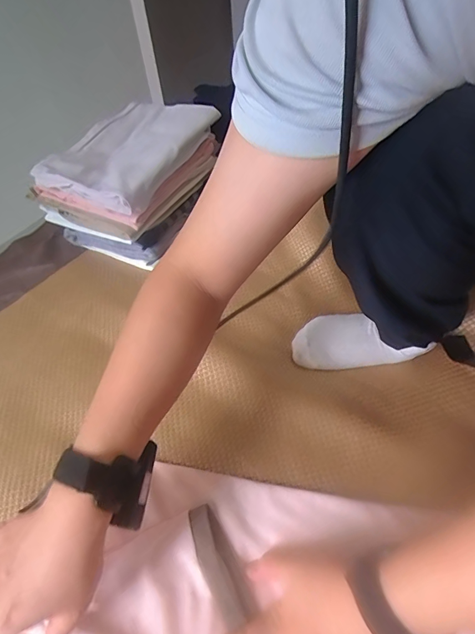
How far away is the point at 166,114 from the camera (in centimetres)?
63.7

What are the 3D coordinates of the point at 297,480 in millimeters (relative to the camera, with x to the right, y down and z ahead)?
(62, 170, 387)

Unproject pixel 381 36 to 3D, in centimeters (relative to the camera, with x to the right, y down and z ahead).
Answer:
(5.9, -11.5, 15.3)

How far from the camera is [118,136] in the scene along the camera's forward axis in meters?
0.616

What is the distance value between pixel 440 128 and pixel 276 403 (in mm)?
328

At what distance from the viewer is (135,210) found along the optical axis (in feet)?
1.697

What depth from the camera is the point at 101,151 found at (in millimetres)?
591

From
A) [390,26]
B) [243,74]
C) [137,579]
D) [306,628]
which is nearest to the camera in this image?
[390,26]

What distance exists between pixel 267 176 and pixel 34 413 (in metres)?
0.412

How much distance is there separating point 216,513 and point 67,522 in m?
0.149

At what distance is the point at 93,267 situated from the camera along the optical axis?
2.086 ft

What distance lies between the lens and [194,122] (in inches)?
23.89

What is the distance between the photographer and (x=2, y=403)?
0.470 meters

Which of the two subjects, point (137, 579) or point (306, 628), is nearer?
point (306, 628)

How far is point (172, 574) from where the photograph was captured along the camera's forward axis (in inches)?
12.99

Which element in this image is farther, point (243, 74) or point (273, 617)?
point (273, 617)

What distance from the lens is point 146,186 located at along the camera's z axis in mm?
516

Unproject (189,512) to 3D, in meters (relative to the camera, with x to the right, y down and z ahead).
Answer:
(-0.046, 0.189, 0.359)

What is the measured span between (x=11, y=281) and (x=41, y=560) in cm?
49.8

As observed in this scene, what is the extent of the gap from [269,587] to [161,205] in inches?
19.78

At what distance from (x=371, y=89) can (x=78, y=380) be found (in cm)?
45.5

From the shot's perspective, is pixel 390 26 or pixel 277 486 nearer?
pixel 390 26

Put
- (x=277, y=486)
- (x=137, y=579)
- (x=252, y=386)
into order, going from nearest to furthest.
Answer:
(x=137, y=579) < (x=277, y=486) < (x=252, y=386)
